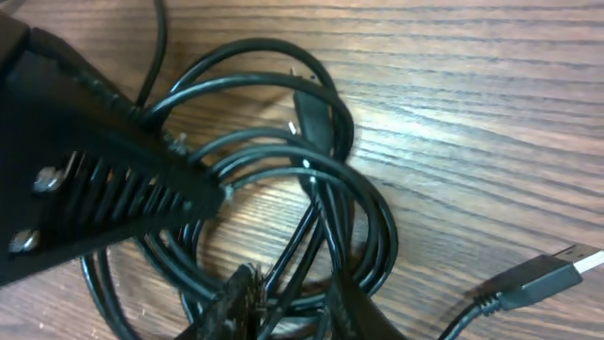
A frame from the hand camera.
From the camera, how far is the surface at <394, 226>? Give it in m. A rough figure will do.
Answer: roughly 0.13 m
Is the distance from the camera to the surface at <367, 322> greater than the distance to the surface at <536, 217>? Return a boolean.
Answer: false
What distance is there between the surface at <367, 322> and the surface at <536, 217>? Give it in m. A rough figure will do.
Answer: roughly 0.11 m
